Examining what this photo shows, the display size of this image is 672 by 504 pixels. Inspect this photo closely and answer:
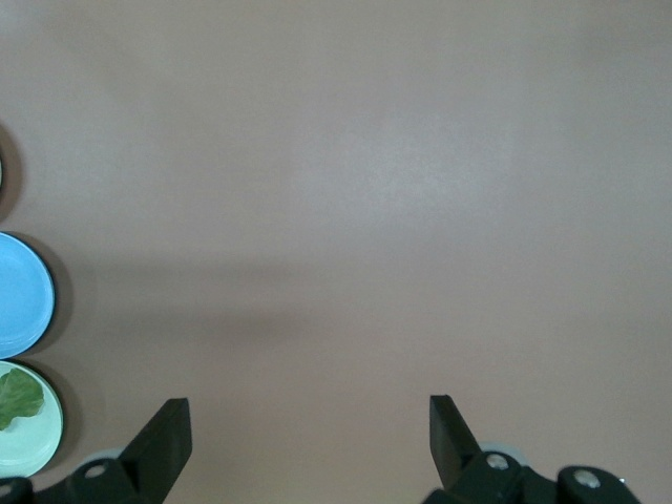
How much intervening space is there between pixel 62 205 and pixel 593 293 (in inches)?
32.93

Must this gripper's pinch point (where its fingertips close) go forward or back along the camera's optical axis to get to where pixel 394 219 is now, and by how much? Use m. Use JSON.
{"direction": "forward", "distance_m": 0.458}

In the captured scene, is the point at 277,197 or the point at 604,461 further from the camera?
the point at 604,461

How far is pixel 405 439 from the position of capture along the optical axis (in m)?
0.658

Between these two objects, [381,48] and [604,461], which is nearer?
[381,48]

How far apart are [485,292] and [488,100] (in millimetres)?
292

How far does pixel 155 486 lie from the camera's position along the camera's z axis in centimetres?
12.1

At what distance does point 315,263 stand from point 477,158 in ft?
0.961

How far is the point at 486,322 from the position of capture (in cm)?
64.0

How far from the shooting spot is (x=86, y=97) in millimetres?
600

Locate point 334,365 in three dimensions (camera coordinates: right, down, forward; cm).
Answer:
(-0.7, 17.8, 64.5)

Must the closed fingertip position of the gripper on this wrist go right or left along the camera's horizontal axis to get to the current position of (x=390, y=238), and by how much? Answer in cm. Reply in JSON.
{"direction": "right", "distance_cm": 9.0}

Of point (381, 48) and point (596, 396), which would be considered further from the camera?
point (596, 396)

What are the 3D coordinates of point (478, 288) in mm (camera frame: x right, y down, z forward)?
(218, 54, 634)

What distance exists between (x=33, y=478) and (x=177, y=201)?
20.36 inches

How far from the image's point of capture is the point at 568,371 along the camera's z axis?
0.649 metres

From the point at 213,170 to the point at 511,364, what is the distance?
1.827 feet

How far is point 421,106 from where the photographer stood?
60.5 centimetres

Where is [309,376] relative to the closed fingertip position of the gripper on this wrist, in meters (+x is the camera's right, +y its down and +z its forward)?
(-0.036, 0.136, 0.482)

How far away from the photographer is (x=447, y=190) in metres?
0.618

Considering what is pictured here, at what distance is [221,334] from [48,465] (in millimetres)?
363

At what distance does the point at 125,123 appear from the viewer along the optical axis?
60.4 centimetres

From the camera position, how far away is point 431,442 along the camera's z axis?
0.150 m

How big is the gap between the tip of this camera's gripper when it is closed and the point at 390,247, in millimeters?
476

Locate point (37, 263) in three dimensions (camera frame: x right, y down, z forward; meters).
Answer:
(-0.449, 0.014, 0.600)
